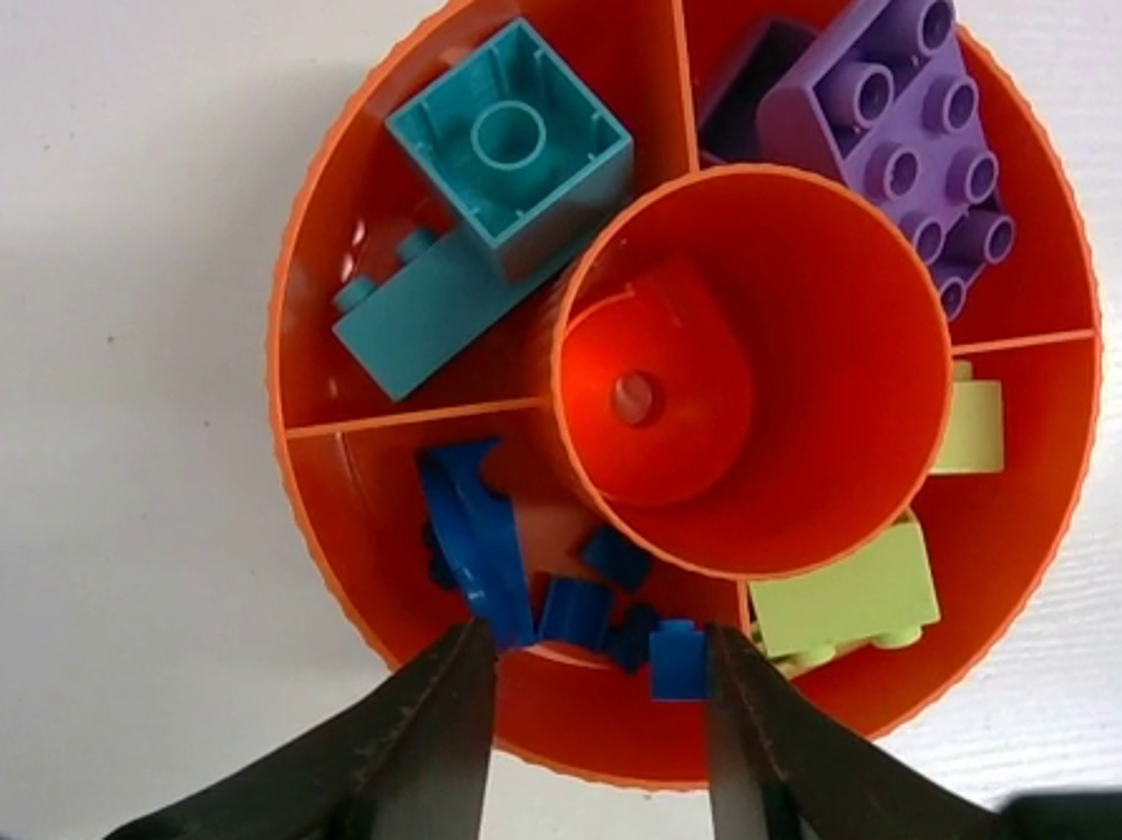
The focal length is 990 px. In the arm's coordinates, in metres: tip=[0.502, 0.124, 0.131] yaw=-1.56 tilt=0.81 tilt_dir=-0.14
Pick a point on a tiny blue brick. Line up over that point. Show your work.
Tiny blue brick: pixel (675, 642)
Where the gripper would land: (551, 576)
Offset right in the image ~ 0.012 m
Offset up in the image ~ 0.001 m
Image right, in the arm's axes = (cos(yaw), sin(yaw)) = (cos(-1.56), sin(-1.56)) = (0.011, -1.000)
Image up, in the arm's axes = (-sin(yaw), cos(yaw)) = (1.000, 0.011)
Move = offset right * image right + offset up * image up = 0.012 * (0.011, -1.000) + 0.001 * (1.000, 0.011) = (0.001, -0.012) m
Target = tip + move = (0.502, 0.124) + (0.001, -0.012) = (0.503, 0.112) m
Length of the move = sqrt(0.001**2 + (-0.012)**2) = 0.012 m
Lined up to begin with (within 0.02 m)? 0.012 < 0.02, so yes
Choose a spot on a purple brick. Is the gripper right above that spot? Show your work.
Purple brick: pixel (876, 109)
Where the gripper would land: (551, 576)
Offset right in the image ~ 0.047 m
Offset up in the image ~ 0.083 m
Image right, in the arm's axes = (cos(yaw), sin(yaw)) = (cos(-1.56), sin(-1.56)) = (0.011, -1.000)
Image up, in the arm's axes = (-sin(yaw), cos(yaw)) = (1.000, 0.011)
Move = offset right * image right + offset up * image up = 0.047 * (0.011, -1.000) + 0.083 * (1.000, 0.011) = (0.084, -0.046) m
Target = tip + move = (0.502, 0.124) + (0.084, -0.046) = (0.586, 0.078) m
Length of the move = sqrt(0.084**2 + (-0.046)**2) = 0.096 m
Lined up (within 0.02 m)? 0.096 >= 0.02, so no
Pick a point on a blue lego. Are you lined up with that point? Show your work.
Blue lego: pixel (519, 147)
Where the gripper would land: (551, 576)
Offset right in the image ~ -0.008 m
Offset up in the image ~ 0.085 m
Image right, in the arm's axes = (cos(yaw), sin(yaw)) = (cos(-1.56), sin(-1.56)) = (0.011, -1.000)
Image up, in the arm's axes = (-sin(yaw), cos(yaw)) = (1.000, 0.011)
Move = offset right * image right + offset up * image up = -0.008 * (0.011, -1.000) + 0.085 * (1.000, 0.011) = (0.085, 0.009) m
Target = tip + move = (0.502, 0.124) + (0.085, 0.009) = (0.587, 0.133) m
Length of the move = sqrt(0.085**2 + 0.009**2) = 0.085 m
Lined up (within 0.02 m)? 0.085 >= 0.02, so no
